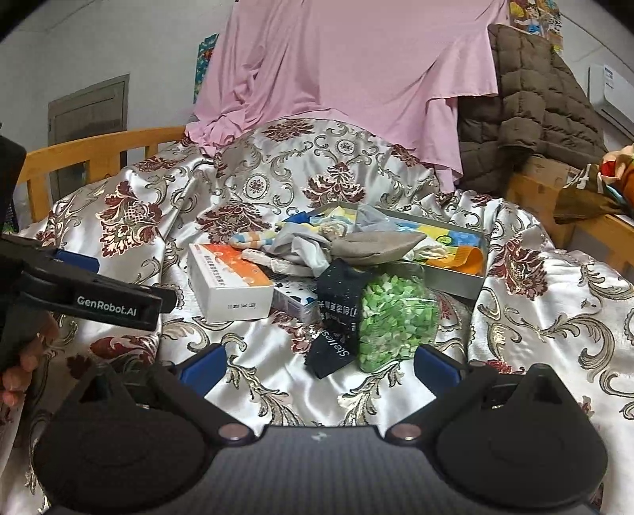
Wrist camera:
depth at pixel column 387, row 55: 0.928m.
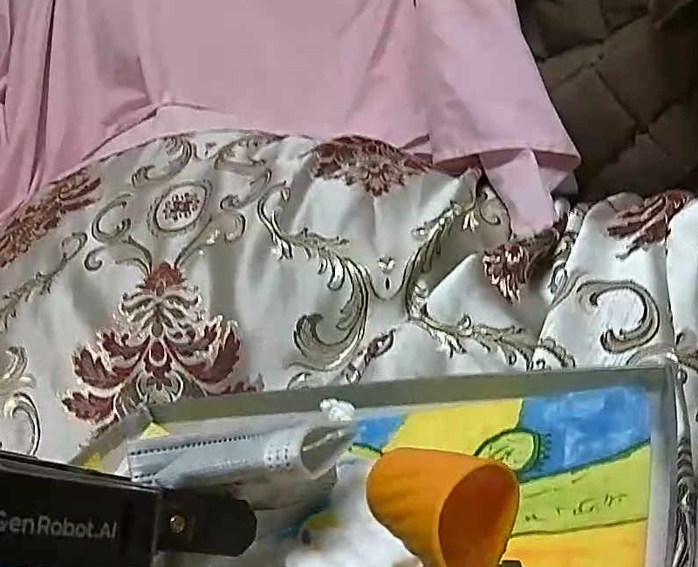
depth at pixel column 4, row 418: 0.468m.
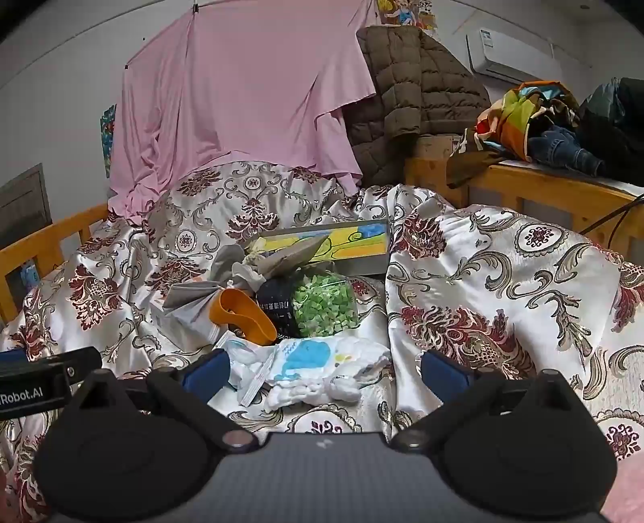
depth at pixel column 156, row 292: 0.529m.
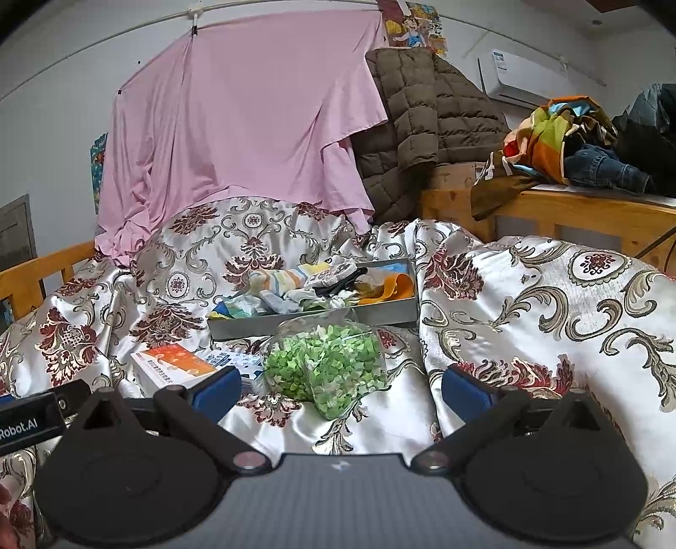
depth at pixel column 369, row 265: 0.670m.
